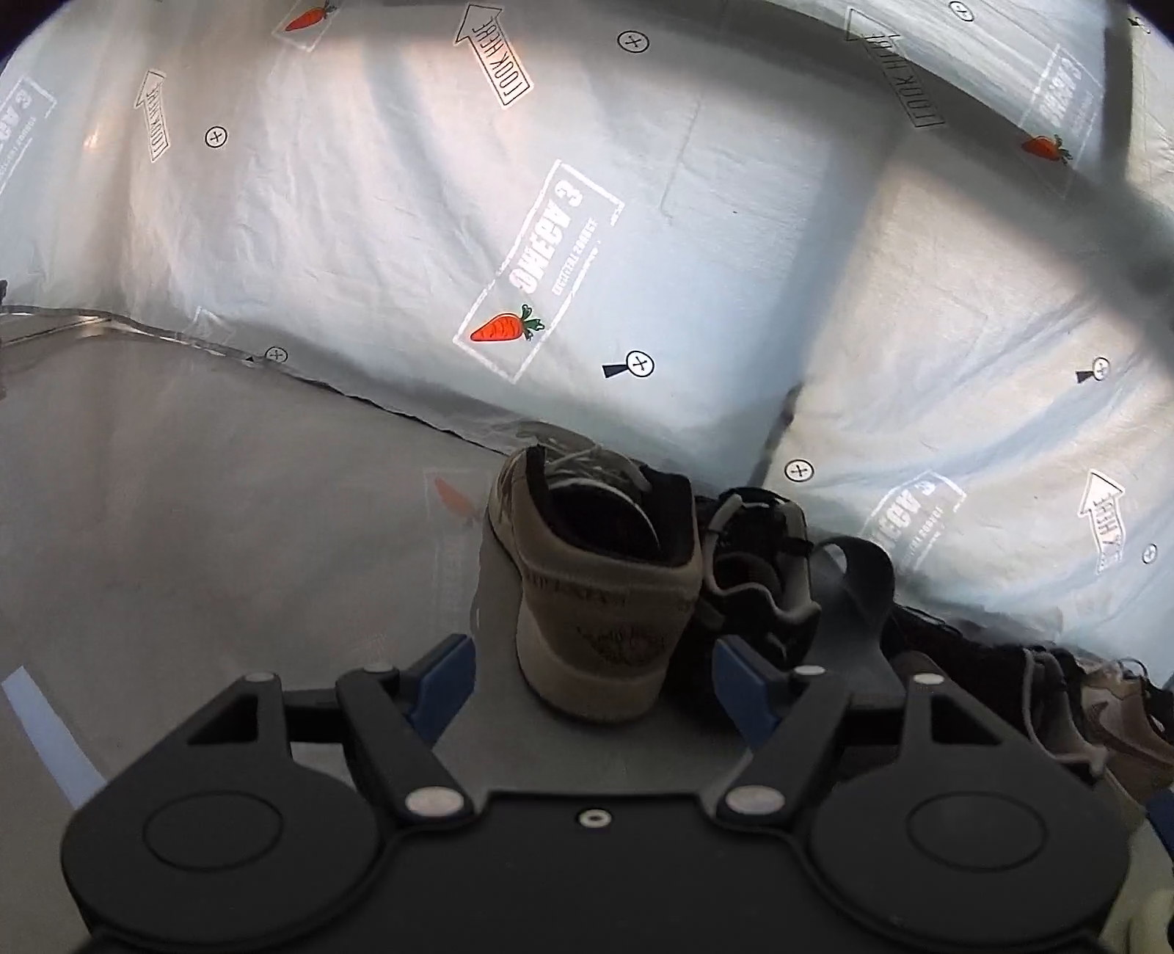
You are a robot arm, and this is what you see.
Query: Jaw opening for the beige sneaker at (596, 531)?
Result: 82 millimetres
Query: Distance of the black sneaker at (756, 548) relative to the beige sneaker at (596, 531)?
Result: 103 millimetres
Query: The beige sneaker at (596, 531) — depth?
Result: 244 millimetres
